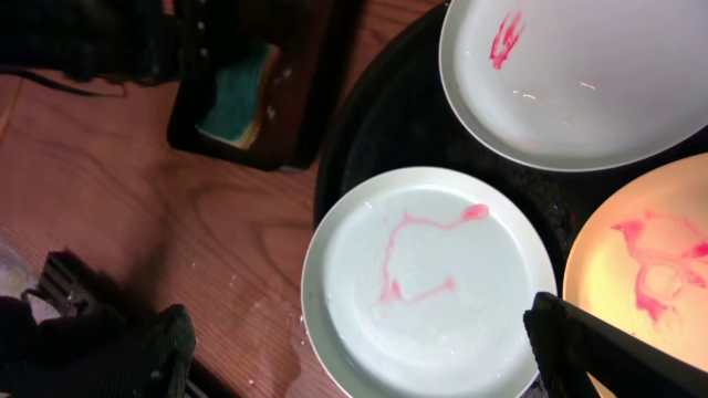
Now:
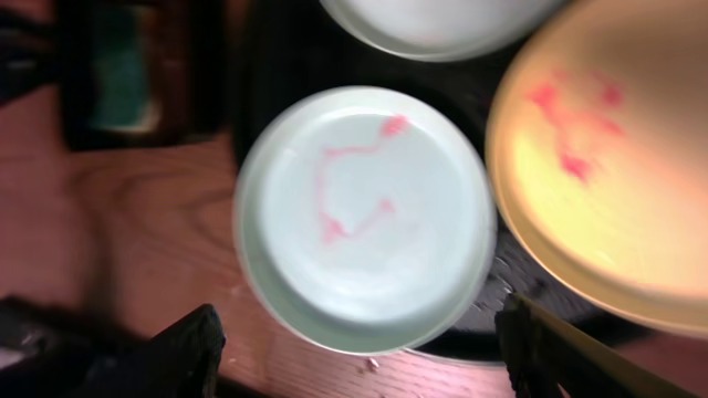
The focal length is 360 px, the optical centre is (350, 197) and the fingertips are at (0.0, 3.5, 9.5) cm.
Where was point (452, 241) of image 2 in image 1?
[506, 337]
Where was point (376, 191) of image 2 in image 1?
[443, 267]
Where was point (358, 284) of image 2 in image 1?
[402, 350]
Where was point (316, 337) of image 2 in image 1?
[349, 389]
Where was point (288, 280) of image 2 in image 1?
[334, 324]
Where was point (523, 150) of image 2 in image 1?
[597, 273]
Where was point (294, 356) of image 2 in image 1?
[313, 397]
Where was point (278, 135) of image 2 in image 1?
[365, 189]
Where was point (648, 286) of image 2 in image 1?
out of view
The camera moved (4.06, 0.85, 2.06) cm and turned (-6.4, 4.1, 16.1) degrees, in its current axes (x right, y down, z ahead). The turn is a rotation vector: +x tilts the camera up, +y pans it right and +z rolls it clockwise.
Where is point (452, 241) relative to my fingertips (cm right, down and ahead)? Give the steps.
Match in image 1: (506, 337)
Lens distortion: small
With the camera's turn undone = (506, 337) rotated by (6.4, -4.1, -16.1) degrees = (498, 248)
Parallax in x = 498 - 452 = 46 px
Pixels from centre = 498 - 350 = 148 px
Depth = (focal length * move right - pixels from centre * move ahead) / parallax = (360 * 4.06 - 148 * 2.06) / 46 = (1461.6 - 304.88) / 46 = 1156.72 / 46 = 25.1 cm
Right of the camera = (x - centre x) * depth / focal length = (452 - 350) * 25.1 / 360 = 7.1 cm
Down from the camera = (y - centre y) * depth / focal length = (241 - 197) * 25.1 / 360 = 3.1 cm
From the fingertips = (right, down, depth) - fingertips = (7.1, 3.1, 25.1) - (0.0, 3.5, 9.5) = (7.1, -0.4, 15.6) cm
Is that point where the fingertips would close? no
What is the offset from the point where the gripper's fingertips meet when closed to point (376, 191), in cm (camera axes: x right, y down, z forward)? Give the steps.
Match in image 1: (443, 267)
Lens distortion: small
With the camera's turn undone = (443, 267) rotated by (6.4, -4.1, -16.1) degrees = (425, 202)
Parallax in x = 425 - 376 = 49 px
Pixels from centre = 425 - 350 = 75 px
Depth = (focal length * move right - pixels from centre * move ahead) / parallax = (360 * 4.06 - 75 * 2.06) / 49 = (1461.6 - 154.5) / 49 = 1307.1 / 49 = 26.7 cm
Right of the camera = (x - centre x) * depth / focal length = (376 - 350) * 26.7 / 360 = 1.9 cm
Down from the camera = (y - centre y) * depth / focal length = (191 - 197) * 26.7 / 360 = -0.4 cm
From the fingertips = (right, down, depth) - fingertips = (1.9, -0.4, 26.7) - (0.0, 3.5, 9.5) = (1.9, -3.9, 17.2) cm
Is that point where the fingertips would close? no
